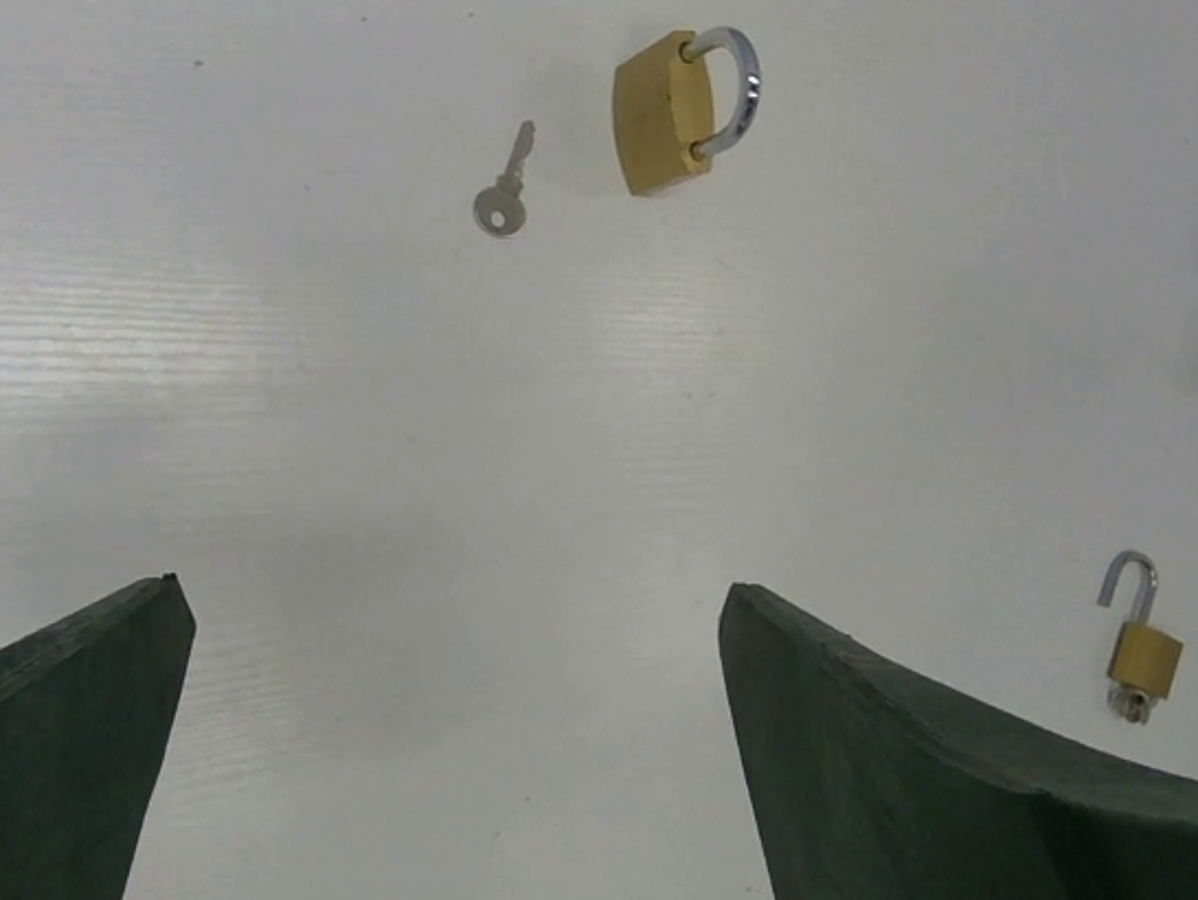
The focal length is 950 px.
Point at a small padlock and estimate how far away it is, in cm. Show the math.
Pixel: (670, 141)
Edge pixels: (662, 41), (710, 171)
Apparent span = √((710 − 662)² + (171 − 41)²) = 139 px
True span ≈ 4.6 cm
Depth = focal length × true span / apparent span = 950 × 4.6 / 139 = 31.4 cm
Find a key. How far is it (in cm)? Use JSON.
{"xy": [496, 205], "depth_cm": 34.1}
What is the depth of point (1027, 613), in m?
0.459
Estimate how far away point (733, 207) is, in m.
0.378
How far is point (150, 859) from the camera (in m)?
0.315
